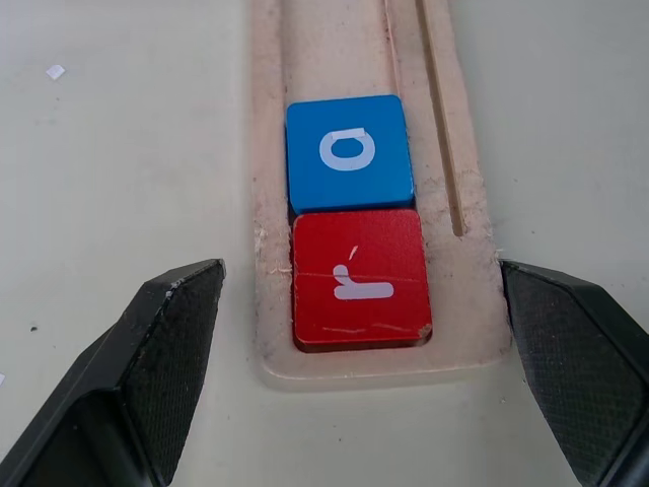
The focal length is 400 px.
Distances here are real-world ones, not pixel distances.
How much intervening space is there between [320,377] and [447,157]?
0.066 meters

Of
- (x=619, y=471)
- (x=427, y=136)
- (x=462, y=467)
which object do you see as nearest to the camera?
(x=619, y=471)

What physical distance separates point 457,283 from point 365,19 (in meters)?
0.083

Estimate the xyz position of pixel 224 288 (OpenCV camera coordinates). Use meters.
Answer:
(-0.026, 0.011, 0.102)

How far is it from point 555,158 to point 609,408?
7.0 cm

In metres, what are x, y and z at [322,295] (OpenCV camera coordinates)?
(-0.001, 0.012, 0.093)

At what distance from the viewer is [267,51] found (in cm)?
11.3

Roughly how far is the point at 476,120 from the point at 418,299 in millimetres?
56

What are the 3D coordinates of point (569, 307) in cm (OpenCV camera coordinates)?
(4.4, 1.1, 7.2)

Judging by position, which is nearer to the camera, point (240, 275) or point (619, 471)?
point (619, 471)

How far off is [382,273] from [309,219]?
22 mm

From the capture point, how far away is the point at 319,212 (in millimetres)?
101

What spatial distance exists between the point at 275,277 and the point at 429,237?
40 mm

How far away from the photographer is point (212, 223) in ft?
0.350

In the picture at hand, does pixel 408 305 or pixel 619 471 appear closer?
pixel 619 471

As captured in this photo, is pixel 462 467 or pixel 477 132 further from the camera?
pixel 477 132

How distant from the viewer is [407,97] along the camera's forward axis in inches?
4.41

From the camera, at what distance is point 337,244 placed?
0.096m

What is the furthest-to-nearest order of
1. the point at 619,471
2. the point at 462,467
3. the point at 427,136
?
the point at 427,136 → the point at 462,467 → the point at 619,471

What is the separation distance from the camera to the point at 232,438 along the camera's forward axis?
0.302ft

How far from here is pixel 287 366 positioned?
0.093 metres

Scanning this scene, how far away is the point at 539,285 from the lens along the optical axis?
0.081 meters

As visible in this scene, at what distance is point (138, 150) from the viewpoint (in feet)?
0.374
